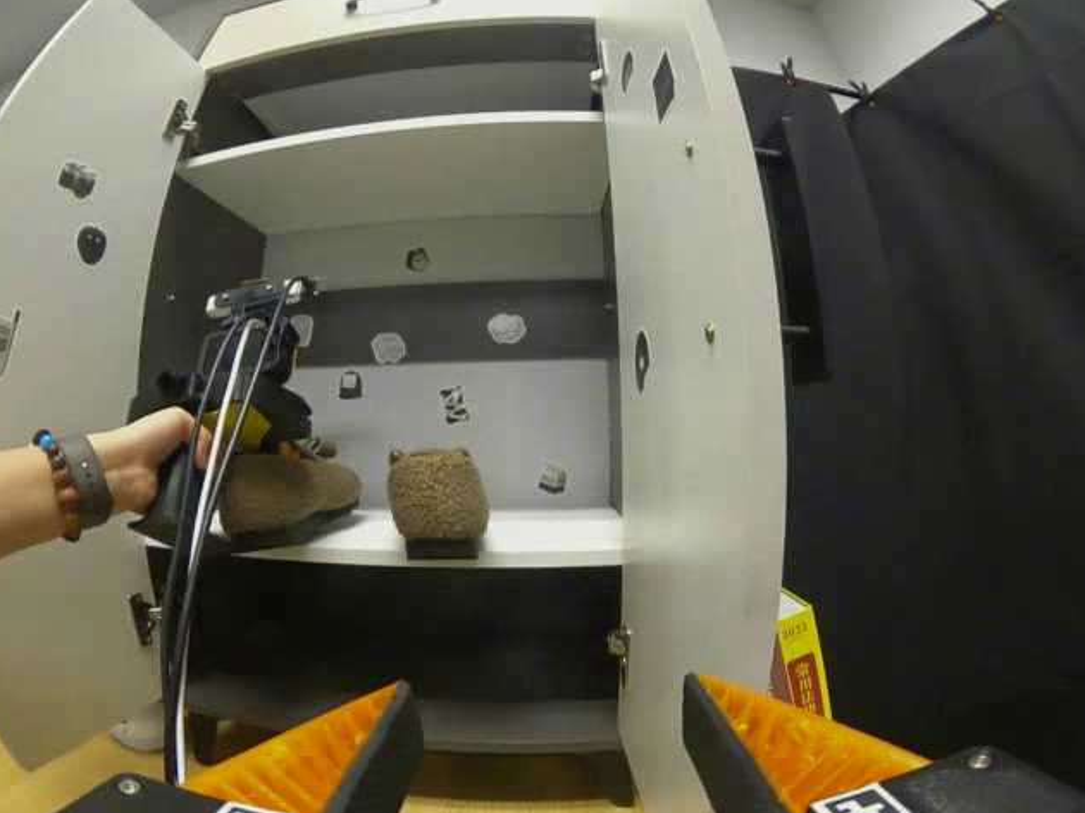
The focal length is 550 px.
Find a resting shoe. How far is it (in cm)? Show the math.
Location: (438, 491)
Edge pixels: (390, 506), (488, 501)
Size in the image = √((488 − 390)² + (506 − 501)²) = 98 px
True size ≈ 7.5 cm
Depth = focal length × true size / size in the image = 550 × 7.5 / 98 = 42.1 cm
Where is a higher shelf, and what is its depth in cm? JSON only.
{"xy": [396, 164], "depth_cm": 54.7}
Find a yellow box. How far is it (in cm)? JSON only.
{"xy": [801, 657], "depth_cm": 46.6}
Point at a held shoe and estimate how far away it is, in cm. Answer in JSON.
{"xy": [288, 495], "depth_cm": 42.4}
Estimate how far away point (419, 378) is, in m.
0.75
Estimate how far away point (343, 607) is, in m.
0.70
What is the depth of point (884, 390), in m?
0.85
